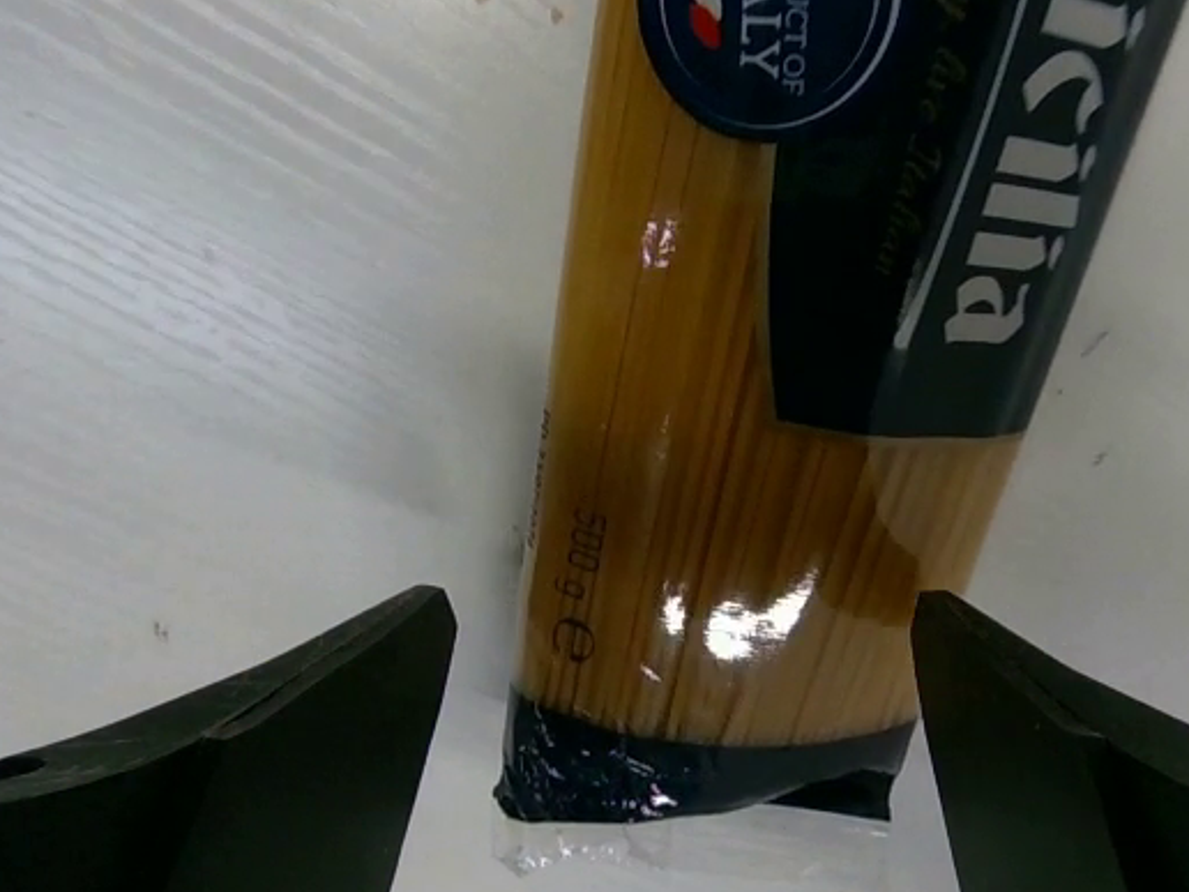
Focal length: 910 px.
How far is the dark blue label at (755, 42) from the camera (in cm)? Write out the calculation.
True span ≈ 3.0 cm
Edge pixels: (646, 42), (895, 42)
Apparent span = 895 - 646 = 249 px
Distance = focal length × true span / apparent span = 910 × 3.0 / 249 = 11.0 cm
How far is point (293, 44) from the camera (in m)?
0.128
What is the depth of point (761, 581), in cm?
14.1
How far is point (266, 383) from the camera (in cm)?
15.1
